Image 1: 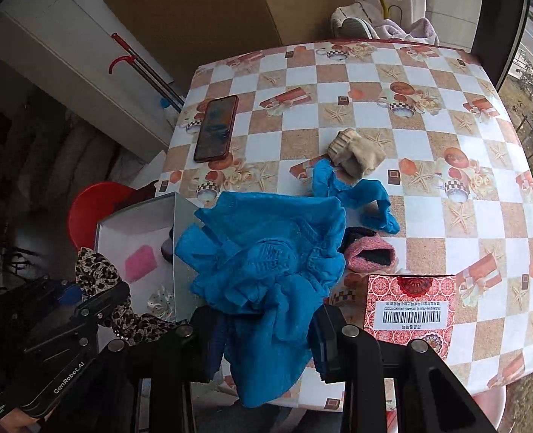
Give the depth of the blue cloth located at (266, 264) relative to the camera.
8.6 cm.
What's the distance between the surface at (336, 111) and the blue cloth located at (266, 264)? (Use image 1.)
37.5 cm.
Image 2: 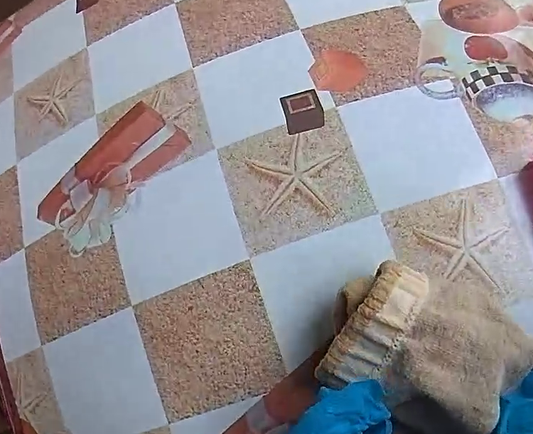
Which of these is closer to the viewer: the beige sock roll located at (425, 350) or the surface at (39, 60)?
The beige sock roll located at (425, 350).
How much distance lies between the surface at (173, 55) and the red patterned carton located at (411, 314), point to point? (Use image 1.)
110.9 cm.
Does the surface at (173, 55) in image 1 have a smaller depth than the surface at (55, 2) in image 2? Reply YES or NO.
NO.
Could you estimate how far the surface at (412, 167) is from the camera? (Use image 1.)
30.6 cm.
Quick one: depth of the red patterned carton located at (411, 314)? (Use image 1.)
13.4 cm.
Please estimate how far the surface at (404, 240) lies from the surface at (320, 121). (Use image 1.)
24.1 cm.
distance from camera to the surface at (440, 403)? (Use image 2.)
13.4 cm.
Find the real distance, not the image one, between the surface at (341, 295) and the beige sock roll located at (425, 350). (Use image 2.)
3.9 cm.
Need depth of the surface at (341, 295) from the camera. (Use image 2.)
16.4 cm.
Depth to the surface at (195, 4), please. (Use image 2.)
26.1 cm.
